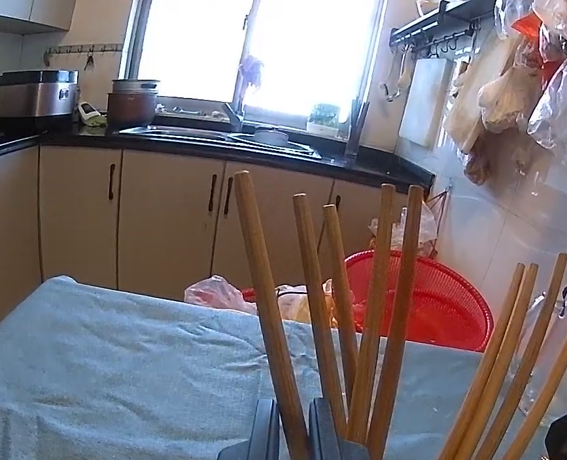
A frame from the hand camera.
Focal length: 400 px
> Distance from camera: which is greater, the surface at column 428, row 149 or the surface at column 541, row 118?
The surface at column 428, row 149.
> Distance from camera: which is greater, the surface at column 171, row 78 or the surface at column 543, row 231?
The surface at column 171, row 78.
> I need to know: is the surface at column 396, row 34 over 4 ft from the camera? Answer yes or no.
Yes.
